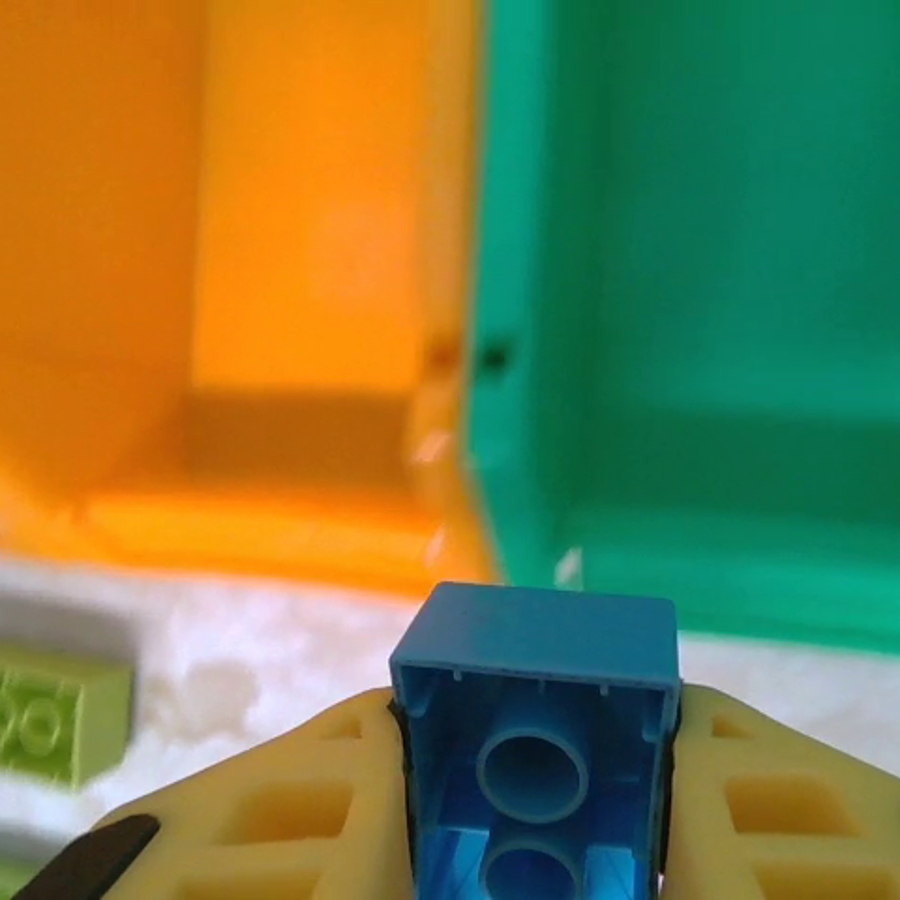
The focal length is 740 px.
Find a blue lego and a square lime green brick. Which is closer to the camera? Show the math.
Blue lego: pixel (537, 694), depth ~ 8.8 cm
Square lime green brick: pixel (40, 713), depth ~ 21.7 cm
Comparison: 8.8 < 21.7
Closer: blue lego
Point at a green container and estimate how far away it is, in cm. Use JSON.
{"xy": [803, 385], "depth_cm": 18.7}
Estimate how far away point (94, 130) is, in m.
0.195
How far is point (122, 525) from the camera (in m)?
0.184
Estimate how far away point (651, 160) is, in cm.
19.2
